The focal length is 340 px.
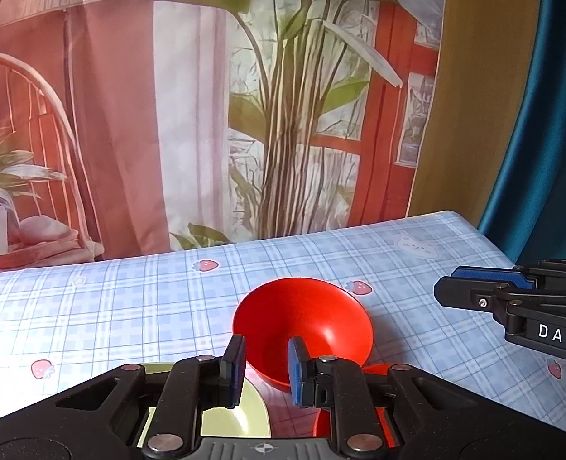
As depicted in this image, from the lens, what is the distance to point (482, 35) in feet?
1.29

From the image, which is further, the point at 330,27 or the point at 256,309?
the point at 330,27

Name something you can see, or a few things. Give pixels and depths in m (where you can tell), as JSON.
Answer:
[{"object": "pale green plate", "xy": [235, 414]}, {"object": "deep red bowl", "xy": [301, 326], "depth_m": 0.304}, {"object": "shallower red bowl", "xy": [377, 369]}, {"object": "checked bench", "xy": [112, 314], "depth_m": 0.304}]

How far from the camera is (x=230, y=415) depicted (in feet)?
0.70

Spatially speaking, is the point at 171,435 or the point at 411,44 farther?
the point at 411,44

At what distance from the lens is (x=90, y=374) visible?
24.2cm

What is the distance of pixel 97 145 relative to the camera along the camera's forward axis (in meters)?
0.38

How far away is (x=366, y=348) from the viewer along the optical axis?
0.797ft

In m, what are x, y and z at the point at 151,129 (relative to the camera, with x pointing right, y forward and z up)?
(-0.160, 0.386, 0.127)

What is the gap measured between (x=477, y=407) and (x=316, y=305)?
0.24m

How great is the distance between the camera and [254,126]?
1.371ft

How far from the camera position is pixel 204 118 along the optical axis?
397 mm

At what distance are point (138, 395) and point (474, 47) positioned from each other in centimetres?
56.6

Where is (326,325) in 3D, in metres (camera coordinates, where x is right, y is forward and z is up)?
(0.040, 0.299, -0.086)

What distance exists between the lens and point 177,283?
352 mm

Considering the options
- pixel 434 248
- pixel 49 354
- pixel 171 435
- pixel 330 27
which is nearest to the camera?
pixel 171 435

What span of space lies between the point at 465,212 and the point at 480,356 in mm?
402

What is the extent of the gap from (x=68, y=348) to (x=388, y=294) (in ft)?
1.10
